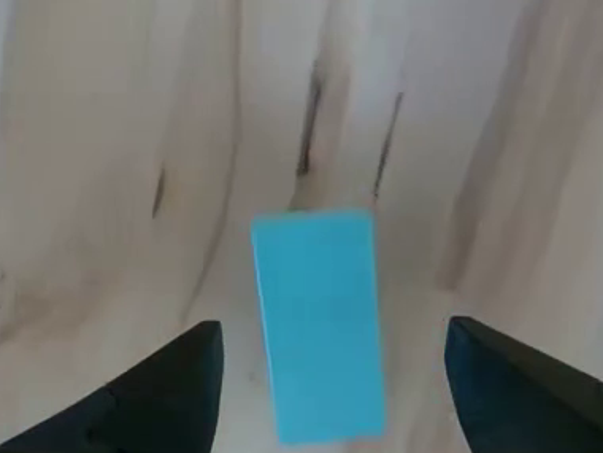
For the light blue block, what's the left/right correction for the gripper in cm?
left: 0.1 centimeters
